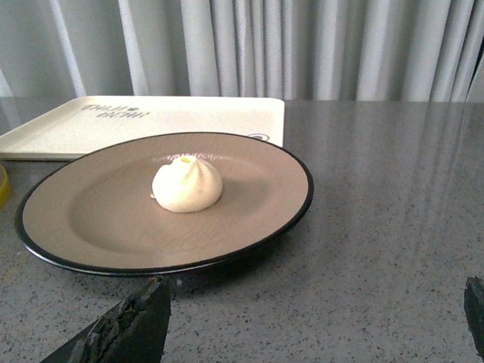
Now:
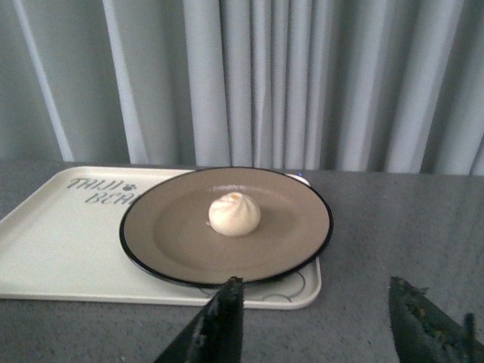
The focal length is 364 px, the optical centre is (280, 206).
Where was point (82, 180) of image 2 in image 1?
[94, 105]
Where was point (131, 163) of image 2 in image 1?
[134, 94]
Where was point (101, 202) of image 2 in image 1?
[109, 116]
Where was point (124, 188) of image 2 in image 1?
[128, 109]
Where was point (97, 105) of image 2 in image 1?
[106, 46]
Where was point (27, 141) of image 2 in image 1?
[47, 85]
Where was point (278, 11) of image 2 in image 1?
out of view
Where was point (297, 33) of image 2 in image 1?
out of view
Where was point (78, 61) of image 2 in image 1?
[89, 6]
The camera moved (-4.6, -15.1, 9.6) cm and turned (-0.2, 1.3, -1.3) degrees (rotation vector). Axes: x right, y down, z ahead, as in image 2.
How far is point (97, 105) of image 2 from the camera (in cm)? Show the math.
Same point in image 1: (106, 46)
Lens distortion: small
Without the rotation = (106, 46) rotated by (0.2, -1.3, 1.3) degrees = (99, 39)
Shift in y = 39 - 105 = -66 px
Pixels from centre = 39 - 206 = -167 px
Depth = (focal length · move down - pixels from centre · move ahead) / shift = (364 · (-15.1) - (-167) · 9.6) / (-66) = (-5496.4 - (-1603.2)) / (-66) = -3893.2 / (-66) = 59.0 cm
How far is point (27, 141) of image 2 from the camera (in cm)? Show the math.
Same point in image 1: (47, 85)
Lens distortion: small
Without the rotation = (47, 85) rotated by (0.2, -1.3, 1.3) degrees = (38, 76)
Shift in y = 76 - 141 = -65 px
Pixels from centre = 76 - 206 = -130 px
Depth = (focal length · move down - pixels from centre · move ahead) / shift = (364 · (-15.1) - (-130) · 9.6) / (-65) = (-5496.4 - (-1248)) / (-65) = -4248.4 / (-65) = 65.4 cm
